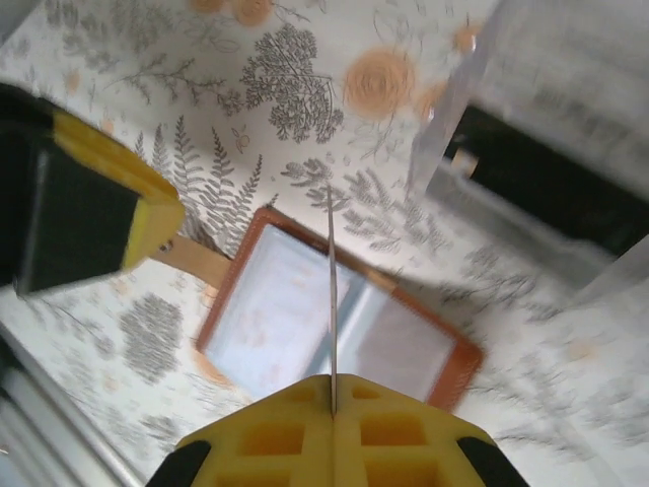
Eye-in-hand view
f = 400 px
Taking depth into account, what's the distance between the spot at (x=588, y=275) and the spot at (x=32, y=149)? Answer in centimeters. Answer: approx. 23cm
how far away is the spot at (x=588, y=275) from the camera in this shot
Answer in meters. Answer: approx. 0.19m
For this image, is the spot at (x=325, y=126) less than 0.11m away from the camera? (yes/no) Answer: no
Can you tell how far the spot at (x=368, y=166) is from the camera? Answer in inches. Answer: approx. 9in
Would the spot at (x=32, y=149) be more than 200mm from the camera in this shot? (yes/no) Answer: no
